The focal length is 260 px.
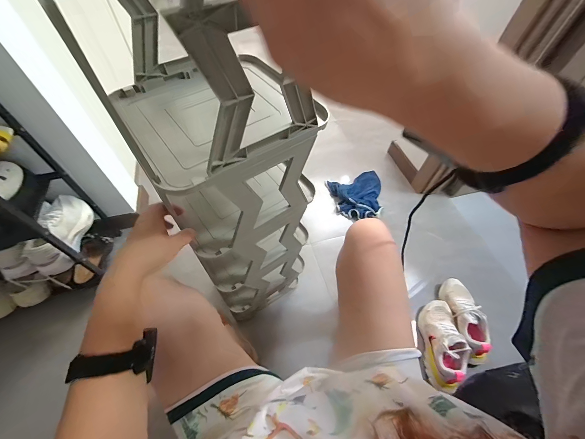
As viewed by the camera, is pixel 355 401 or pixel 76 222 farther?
pixel 76 222

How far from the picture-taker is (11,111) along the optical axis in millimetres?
609

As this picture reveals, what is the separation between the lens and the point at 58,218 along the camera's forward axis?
0.739 metres

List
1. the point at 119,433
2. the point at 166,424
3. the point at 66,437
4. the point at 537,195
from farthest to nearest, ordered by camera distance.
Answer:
1. the point at 166,424
2. the point at 119,433
3. the point at 66,437
4. the point at 537,195

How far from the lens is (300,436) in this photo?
0.244m

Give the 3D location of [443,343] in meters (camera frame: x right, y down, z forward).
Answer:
(0.433, 0.357, 0.736)

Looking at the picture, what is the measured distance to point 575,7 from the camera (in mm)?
642

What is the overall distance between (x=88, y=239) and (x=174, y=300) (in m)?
0.627

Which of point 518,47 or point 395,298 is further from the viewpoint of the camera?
point 518,47

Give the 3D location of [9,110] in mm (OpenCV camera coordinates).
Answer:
(-668, -257, 605)

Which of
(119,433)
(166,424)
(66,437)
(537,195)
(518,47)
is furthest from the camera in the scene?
(518,47)

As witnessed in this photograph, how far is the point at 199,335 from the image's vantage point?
446 mm

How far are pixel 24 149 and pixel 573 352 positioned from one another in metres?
1.026

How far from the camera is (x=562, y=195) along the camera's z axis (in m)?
0.188

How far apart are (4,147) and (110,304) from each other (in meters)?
0.579

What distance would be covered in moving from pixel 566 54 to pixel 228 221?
1.056m

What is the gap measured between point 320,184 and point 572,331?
1.080 m

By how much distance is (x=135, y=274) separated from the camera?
1.112ft

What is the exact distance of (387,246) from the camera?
1.633 ft

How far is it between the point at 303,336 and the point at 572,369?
0.773 meters

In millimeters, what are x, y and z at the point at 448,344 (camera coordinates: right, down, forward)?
(441, 353, 724)

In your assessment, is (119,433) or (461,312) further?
(461,312)

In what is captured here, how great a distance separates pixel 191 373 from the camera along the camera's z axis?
0.432m
